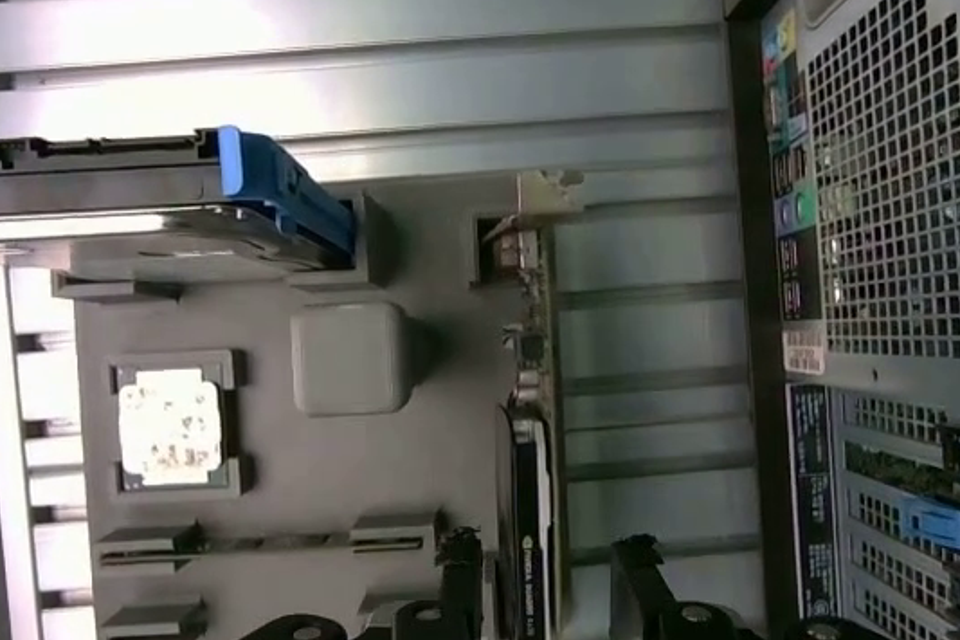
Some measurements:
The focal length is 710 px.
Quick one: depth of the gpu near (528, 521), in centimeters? Depth: 24.7 cm.
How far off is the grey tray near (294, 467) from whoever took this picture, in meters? Estimated at 0.320 m.
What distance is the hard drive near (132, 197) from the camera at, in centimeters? Roughly 17.0 cm from the viewpoint.
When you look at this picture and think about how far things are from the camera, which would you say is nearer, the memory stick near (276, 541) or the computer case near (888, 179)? The closer one is the computer case.
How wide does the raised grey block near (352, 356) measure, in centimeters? roughly 2.9 cm
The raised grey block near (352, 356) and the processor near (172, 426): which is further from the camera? Looks like the processor.
